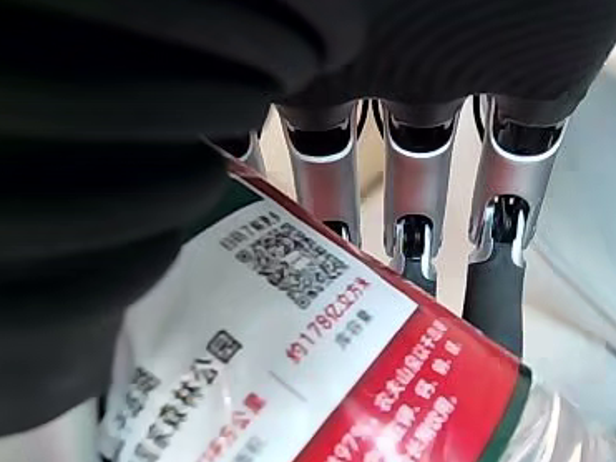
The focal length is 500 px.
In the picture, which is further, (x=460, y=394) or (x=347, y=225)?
(x=347, y=225)

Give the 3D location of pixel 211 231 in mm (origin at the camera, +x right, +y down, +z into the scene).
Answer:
(-15, 0, 83)

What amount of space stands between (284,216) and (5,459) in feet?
0.168

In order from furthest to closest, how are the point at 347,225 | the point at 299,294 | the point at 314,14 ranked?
the point at 347,225, the point at 299,294, the point at 314,14

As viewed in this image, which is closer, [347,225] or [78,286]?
[78,286]

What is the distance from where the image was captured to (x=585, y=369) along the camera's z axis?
0.411 meters

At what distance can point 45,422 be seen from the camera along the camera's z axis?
0.066 meters

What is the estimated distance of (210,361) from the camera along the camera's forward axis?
0.077 meters

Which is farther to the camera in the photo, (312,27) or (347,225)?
(347,225)

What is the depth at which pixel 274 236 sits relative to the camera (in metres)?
0.086

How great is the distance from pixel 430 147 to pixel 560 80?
42mm

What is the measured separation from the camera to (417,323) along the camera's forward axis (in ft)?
0.252

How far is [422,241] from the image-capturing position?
0.455ft

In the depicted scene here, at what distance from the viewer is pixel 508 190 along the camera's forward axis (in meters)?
0.118

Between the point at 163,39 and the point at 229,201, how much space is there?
0.040 metres

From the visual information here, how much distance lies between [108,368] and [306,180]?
2.89 inches

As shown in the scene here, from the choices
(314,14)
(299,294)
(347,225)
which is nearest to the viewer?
(314,14)

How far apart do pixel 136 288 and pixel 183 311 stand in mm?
15

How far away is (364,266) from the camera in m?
0.083

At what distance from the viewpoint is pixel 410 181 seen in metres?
0.126

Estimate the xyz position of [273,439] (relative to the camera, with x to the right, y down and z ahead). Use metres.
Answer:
(-0.005, 0.029, 0.070)

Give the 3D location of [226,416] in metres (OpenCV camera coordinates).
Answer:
(-0.011, 0.027, 0.073)

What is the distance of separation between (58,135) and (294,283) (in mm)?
40
